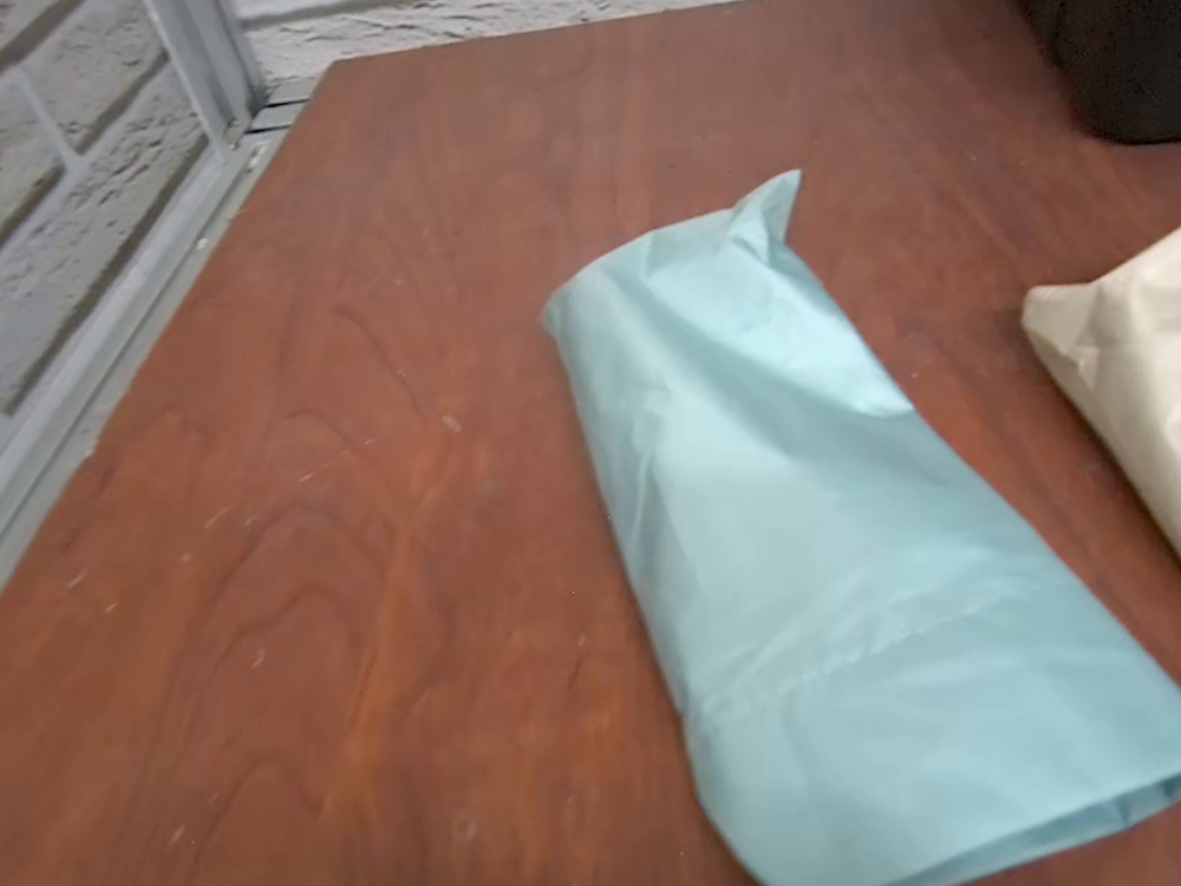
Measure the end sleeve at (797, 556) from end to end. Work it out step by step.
Actual size ≈ 16.8 cm
Edge pixels: (582, 269), (1028, 862)
Size in pixels = √((1028 - 582)² + (862 - 269)²) = 742 px
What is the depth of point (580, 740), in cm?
17.4
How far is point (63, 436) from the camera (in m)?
0.320
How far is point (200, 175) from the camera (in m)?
0.453
